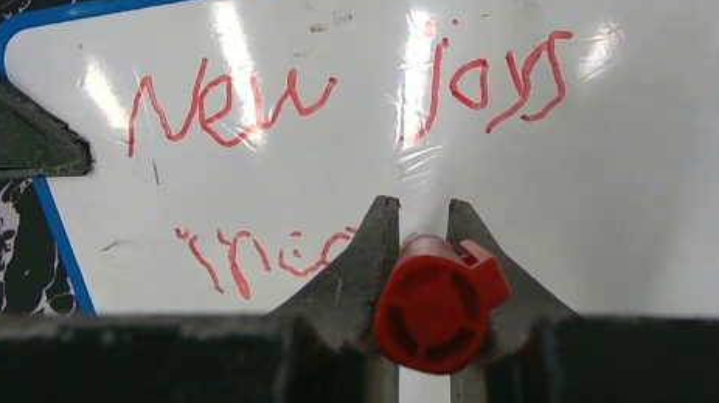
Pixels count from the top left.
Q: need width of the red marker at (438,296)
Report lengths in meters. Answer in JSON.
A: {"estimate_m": 0.014}
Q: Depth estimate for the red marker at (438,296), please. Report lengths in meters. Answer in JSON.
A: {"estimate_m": 0.077}
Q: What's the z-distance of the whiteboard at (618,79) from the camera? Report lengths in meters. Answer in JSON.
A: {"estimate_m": 0.203}
